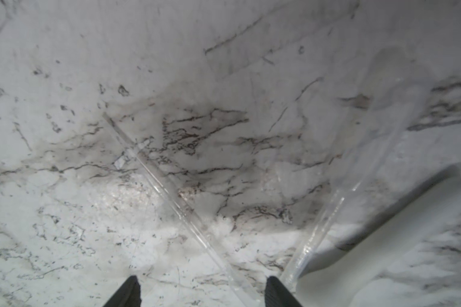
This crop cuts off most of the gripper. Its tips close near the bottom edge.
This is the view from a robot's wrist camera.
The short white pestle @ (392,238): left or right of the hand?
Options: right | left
right

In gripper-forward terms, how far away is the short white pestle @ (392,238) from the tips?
1.5 cm

